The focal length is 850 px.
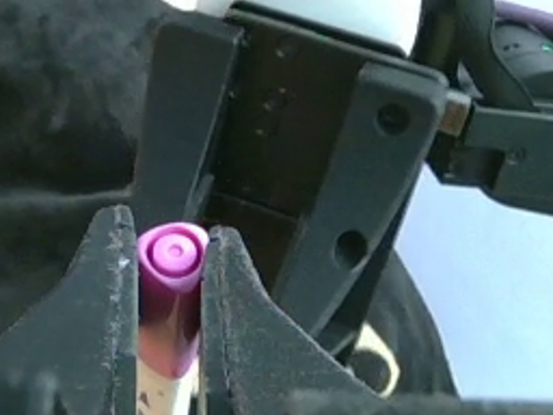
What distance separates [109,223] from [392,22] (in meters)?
0.11

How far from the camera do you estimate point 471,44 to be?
292 millimetres

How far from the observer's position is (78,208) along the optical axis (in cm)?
39.5

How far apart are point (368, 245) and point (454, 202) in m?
0.56

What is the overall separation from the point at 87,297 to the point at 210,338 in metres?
0.02

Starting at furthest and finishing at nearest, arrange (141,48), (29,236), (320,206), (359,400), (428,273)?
1. (428,273)
2. (141,48)
3. (29,236)
4. (320,206)
5. (359,400)

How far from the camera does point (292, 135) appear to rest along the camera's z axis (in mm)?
221

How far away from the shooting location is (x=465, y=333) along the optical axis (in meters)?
0.78

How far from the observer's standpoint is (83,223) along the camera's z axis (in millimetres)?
393

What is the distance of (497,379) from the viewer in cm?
77.9

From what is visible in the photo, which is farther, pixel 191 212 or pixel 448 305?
pixel 448 305

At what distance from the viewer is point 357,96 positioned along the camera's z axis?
0.664ft

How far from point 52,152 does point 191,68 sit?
21.9cm

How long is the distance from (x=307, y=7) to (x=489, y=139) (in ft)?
0.33

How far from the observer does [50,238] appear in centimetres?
39.4

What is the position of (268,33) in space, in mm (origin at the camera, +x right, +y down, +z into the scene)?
(-2, -44, 212)

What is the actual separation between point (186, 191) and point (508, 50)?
0.507 ft

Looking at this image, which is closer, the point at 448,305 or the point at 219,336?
the point at 219,336

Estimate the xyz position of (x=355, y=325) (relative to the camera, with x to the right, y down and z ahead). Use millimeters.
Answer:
(21, 32, 240)

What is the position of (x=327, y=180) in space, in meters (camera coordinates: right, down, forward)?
(0.012, -0.007, 0.206)

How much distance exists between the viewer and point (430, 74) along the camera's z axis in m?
0.21

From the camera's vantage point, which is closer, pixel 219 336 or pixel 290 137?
pixel 219 336

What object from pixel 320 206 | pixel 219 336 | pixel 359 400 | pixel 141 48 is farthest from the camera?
pixel 141 48
